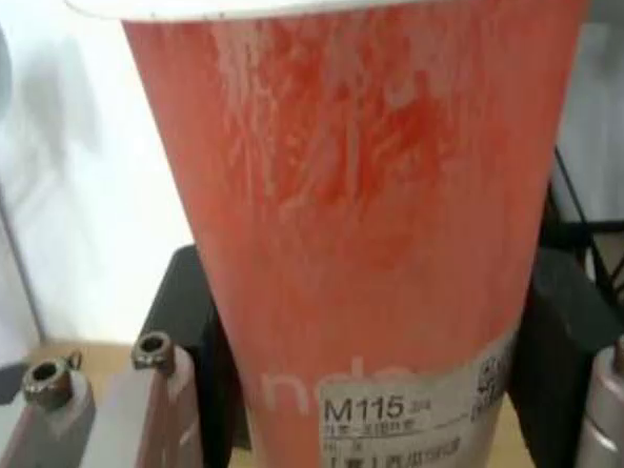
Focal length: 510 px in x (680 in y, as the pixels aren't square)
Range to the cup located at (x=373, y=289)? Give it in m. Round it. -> 0.07 meters.
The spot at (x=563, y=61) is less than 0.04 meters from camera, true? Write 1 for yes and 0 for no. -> 0
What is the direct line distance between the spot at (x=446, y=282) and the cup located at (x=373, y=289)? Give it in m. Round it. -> 0.01 meters.
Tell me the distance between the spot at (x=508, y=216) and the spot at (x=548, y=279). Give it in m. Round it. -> 0.04 meters.
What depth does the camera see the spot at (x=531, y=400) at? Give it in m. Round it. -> 0.10 meters.
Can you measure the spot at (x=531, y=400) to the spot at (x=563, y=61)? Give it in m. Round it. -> 0.06 meters.
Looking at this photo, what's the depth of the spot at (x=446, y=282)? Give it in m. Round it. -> 0.07 meters.
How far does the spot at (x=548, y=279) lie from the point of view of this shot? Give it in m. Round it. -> 0.10 meters.
